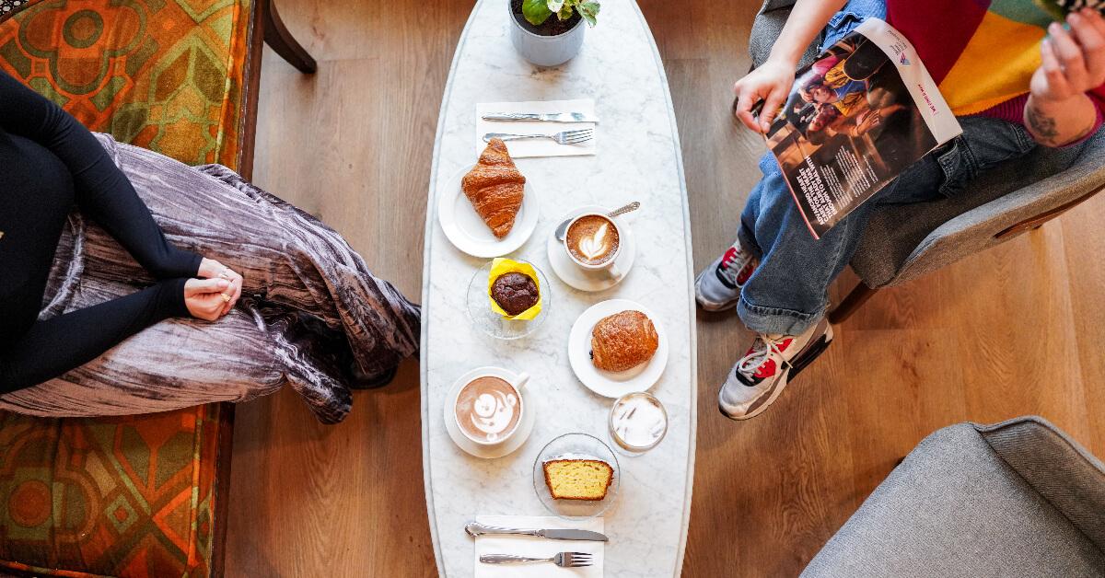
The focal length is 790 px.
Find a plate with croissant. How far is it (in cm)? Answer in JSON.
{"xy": [488, 205], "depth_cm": 120.8}
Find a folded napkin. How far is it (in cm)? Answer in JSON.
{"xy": [536, 127], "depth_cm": 126.6}
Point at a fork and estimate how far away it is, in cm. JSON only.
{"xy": [554, 560], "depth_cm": 111.2}
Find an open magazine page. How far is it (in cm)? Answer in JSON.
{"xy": [856, 122], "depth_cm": 113.3}
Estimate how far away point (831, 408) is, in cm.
166.8
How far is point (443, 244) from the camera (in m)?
1.231
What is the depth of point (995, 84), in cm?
111.2
